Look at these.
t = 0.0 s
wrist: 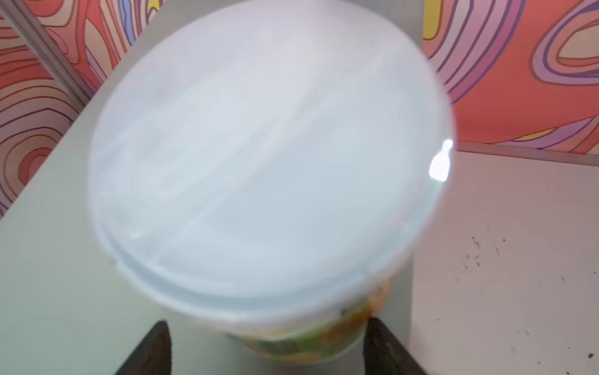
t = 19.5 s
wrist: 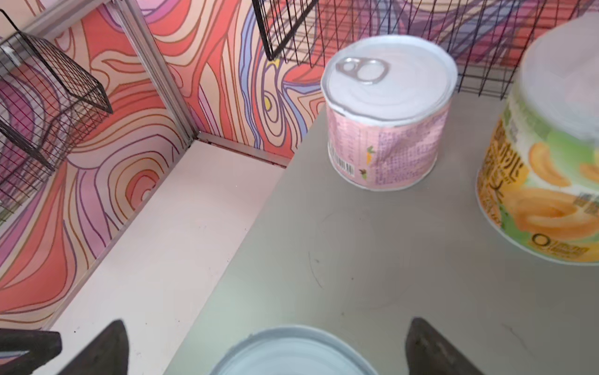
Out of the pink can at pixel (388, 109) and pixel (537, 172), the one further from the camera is the pink can at pixel (388, 109).
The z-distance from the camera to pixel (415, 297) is 18.4 cm.
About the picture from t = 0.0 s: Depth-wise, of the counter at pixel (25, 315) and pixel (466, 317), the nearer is the counter at pixel (25, 315).
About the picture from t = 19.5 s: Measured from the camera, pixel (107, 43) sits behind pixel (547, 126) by 42.8 cm.
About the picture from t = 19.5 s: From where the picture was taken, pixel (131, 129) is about 67.4 cm away.
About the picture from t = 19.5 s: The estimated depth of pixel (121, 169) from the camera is 68.1 cm.
